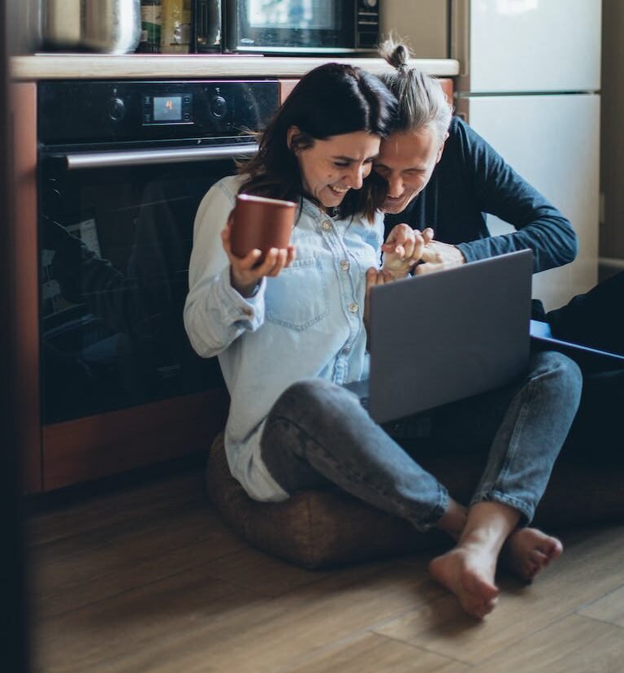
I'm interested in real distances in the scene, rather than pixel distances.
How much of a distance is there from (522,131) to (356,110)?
3.29ft

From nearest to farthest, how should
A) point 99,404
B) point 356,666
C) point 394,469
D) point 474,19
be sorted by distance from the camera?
1. point 356,666
2. point 394,469
3. point 99,404
4. point 474,19

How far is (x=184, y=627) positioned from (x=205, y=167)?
34.3 inches

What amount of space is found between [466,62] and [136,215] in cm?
92

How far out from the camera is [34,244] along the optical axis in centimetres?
176

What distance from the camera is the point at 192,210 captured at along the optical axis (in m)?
1.99

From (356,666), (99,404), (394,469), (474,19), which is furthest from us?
(474,19)

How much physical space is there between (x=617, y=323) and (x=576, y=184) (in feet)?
3.00

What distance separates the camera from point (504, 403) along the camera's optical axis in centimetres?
181

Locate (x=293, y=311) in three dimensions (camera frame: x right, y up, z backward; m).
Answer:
(-0.03, 0.04, -1.75)

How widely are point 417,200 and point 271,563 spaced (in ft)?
2.51

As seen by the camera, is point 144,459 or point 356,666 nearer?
point 356,666

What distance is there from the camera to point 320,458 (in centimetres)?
161

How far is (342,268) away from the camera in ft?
5.87

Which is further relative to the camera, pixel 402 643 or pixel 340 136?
pixel 340 136

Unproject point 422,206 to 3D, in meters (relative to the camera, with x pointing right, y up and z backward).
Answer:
(0.21, 0.25, -2.07)

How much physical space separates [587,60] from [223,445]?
4.87 ft

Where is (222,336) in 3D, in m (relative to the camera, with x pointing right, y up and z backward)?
(-0.14, 0.00, -1.65)

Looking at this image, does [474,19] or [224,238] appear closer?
[224,238]

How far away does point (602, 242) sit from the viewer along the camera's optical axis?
10.2 feet

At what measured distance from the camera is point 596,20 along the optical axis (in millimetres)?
2769

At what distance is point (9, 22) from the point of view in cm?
40

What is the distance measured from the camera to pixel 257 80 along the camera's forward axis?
2034mm
